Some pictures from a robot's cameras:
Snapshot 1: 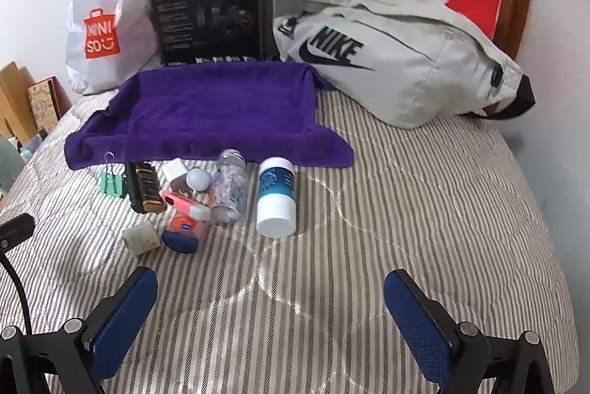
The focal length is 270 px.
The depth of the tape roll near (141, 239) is 22.5 centimeters.
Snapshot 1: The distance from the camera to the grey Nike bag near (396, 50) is 28.2 centimeters.
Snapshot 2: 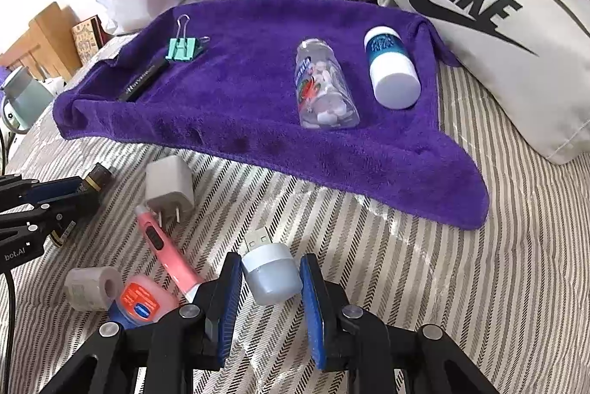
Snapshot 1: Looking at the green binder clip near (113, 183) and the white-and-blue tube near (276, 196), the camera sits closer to the white-and-blue tube.
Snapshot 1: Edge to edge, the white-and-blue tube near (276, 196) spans 3.5 centimeters.
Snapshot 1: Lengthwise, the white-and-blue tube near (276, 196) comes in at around 8.1 centimeters.
